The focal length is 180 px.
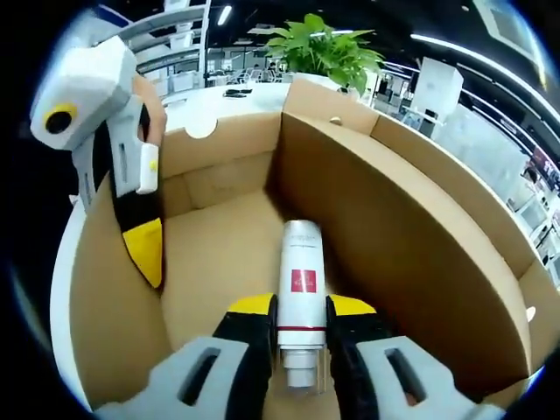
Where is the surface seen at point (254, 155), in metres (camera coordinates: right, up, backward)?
(-0.037, 0.056, -0.170)

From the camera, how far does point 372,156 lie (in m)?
0.113

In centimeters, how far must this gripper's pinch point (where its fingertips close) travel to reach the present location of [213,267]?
7.8

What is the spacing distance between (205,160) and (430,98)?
5454 millimetres

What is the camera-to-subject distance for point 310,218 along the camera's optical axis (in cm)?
17.0

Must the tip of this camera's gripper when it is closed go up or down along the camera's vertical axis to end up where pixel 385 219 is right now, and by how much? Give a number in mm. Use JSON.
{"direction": "up", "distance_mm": 52}

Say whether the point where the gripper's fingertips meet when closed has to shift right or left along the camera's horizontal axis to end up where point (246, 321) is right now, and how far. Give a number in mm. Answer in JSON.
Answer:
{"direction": "left", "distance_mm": 34}

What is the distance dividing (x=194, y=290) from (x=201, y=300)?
0.010 metres

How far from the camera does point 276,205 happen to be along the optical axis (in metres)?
0.197

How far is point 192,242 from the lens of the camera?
5.97 inches

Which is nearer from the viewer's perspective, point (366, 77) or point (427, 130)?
point (366, 77)

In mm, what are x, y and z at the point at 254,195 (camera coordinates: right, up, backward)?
(-44, 20, -204)

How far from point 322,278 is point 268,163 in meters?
0.126

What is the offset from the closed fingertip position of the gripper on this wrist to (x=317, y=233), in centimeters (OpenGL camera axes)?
(0.7, 4.0, -1.0)

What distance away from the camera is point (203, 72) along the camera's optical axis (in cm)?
142.8

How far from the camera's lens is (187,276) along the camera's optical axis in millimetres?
128

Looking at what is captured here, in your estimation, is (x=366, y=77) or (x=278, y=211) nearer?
(x=278, y=211)

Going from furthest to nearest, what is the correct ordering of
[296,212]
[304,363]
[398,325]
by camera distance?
[296,212] → [398,325] → [304,363]

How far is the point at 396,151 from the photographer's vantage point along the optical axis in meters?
0.210

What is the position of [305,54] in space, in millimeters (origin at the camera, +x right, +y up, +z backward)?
(36, 445, -375)

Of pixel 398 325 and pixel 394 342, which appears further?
pixel 398 325

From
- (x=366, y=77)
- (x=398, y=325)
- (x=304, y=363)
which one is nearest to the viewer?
(x=304, y=363)

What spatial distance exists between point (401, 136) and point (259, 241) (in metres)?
0.222

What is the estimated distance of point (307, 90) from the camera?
15.4cm

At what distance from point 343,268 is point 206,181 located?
0.147 metres

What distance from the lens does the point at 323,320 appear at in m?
0.091

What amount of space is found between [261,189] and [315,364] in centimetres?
17.7
